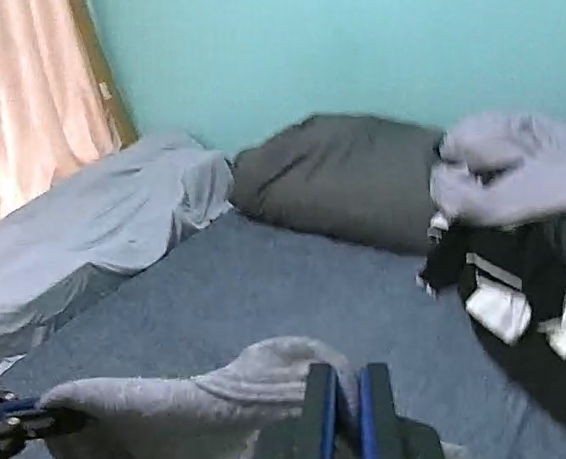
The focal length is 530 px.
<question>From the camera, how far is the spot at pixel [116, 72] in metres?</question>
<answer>2.078 m.</answer>
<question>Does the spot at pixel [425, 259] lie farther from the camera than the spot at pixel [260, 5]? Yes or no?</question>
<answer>No.</answer>
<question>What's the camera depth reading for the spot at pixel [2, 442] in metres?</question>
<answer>0.246 m.</answer>
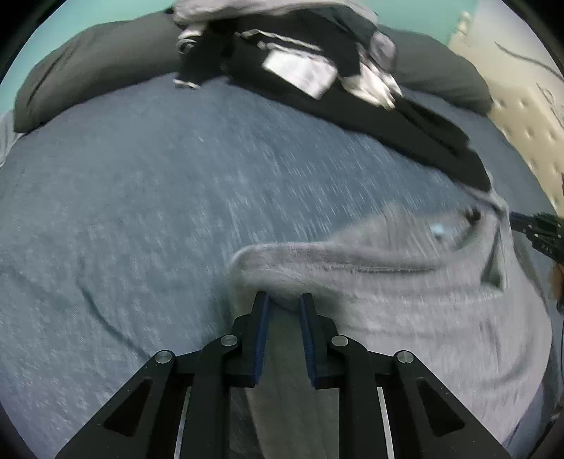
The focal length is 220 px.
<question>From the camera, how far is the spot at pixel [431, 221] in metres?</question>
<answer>0.204 m.</answer>
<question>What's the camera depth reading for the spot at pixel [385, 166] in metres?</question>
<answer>0.247 m.</answer>
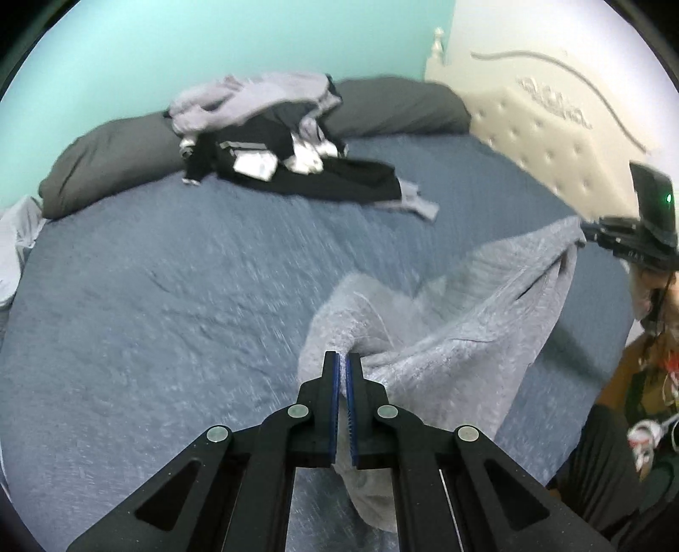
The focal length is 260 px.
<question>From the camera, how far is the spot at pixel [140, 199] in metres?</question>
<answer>0.566 m.</answer>
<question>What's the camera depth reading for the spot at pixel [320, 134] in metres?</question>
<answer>0.671 m.</answer>
